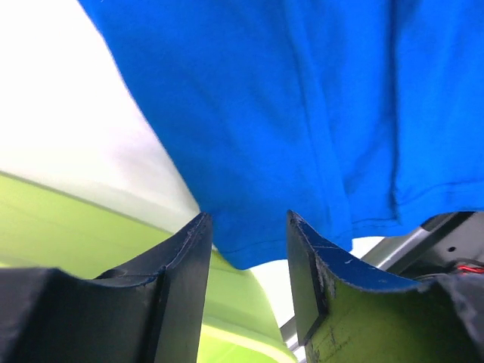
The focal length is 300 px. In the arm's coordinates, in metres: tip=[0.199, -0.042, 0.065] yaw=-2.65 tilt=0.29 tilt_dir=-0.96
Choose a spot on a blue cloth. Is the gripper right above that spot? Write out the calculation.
Blue cloth: at (335, 111)
Spot straight below the gripper: (251, 166)
Offset right in the image ≈ 0.049 m
Offset up in the image ≈ 0.037 m
Image right, in the arm's axes = (cos(yaw), sin(yaw)) = (cos(-2.65), sin(-2.65)) = (-0.882, -0.472)
Image up, in the arm's axes = (-sin(yaw), cos(yaw)) = (0.472, -0.882)
Move = offset right · image right + offset up · image up = 0.049 · (-0.882, -0.472) + 0.037 · (0.472, -0.882) = (-0.026, -0.056) m
Target = tip + move = (0.199, -0.042) + (-0.026, -0.056) = (0.173, -0.098) m
Distance to move = √((-0.026)² + (-0.056)²) = 0.062 m
Lined up (within 0.02 m)? 0.062 ≥ 0.02, so no
